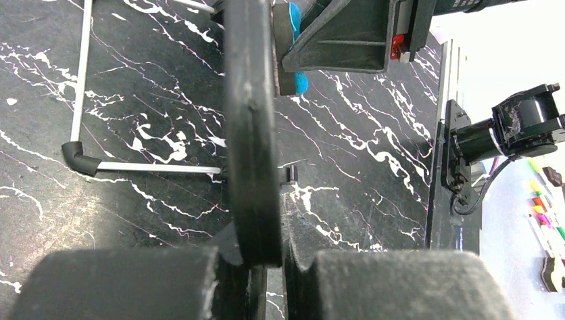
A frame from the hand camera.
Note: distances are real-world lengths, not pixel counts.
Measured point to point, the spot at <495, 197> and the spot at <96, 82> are 63.8 centimeters apart.
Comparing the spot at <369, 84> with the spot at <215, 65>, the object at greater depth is the spot at <369, 84>.
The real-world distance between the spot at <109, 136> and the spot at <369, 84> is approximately 32.9 centimeters.
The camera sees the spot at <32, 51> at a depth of 18.7 centimeters.
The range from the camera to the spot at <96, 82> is 20.4 centimeters.
